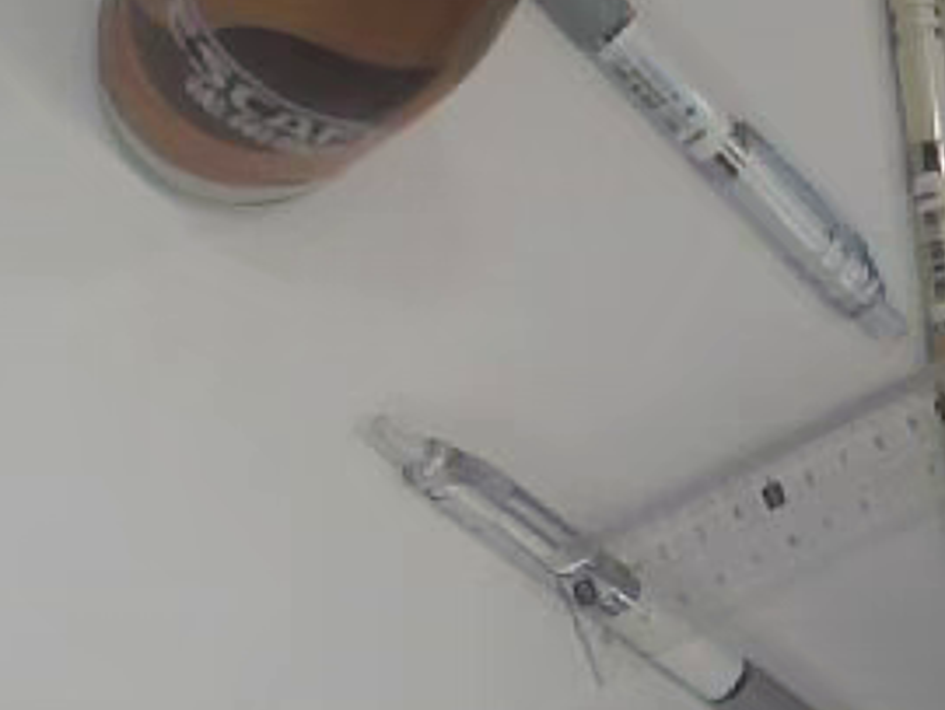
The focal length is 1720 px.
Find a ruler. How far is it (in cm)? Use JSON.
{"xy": [862, 470], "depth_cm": 37.7}
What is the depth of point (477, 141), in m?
0.365
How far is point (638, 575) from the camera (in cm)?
35.8
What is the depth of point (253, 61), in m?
0.269
